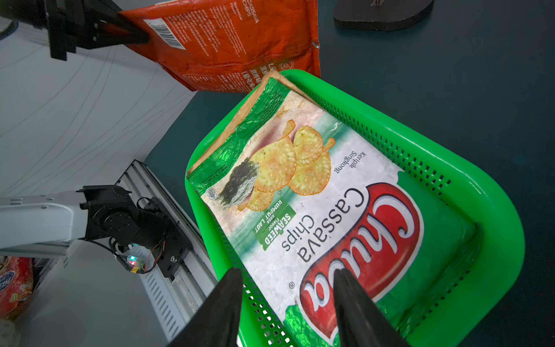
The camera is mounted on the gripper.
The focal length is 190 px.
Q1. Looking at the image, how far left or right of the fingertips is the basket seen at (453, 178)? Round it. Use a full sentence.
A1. I need to move sideways to line up with the basket seen at (453, 178), and the move is 17 centimetres right.

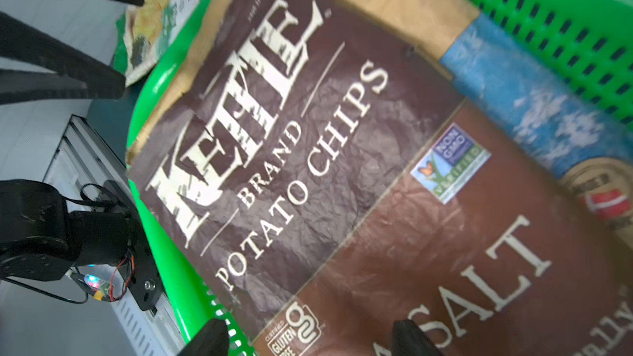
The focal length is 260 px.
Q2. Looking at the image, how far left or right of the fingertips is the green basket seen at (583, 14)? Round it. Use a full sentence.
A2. I need to move sideways to line up with the green basket seen at (583, 14), and the move is 12 centimetres right.

